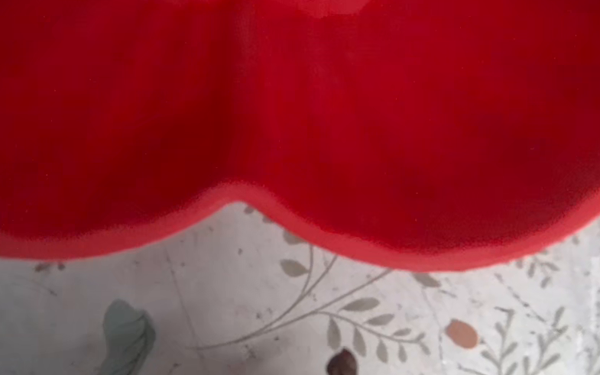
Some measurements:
[request] Who's farther from the camera here, the spot at pixel [374, 176] or the spot at pixel [389, 335]?
[reply] The spot at pixel [389, 335].
[request] Checking: how far is the spot at pixel [467, 63] from my camera right now, in centimetres?
[reply] 11.9 centimetres.
[request] I wonder if the spot at pixel [12, 176] is further away from the camera than the spot at pixel [147, 88]. (yes/no)
[reply] No.
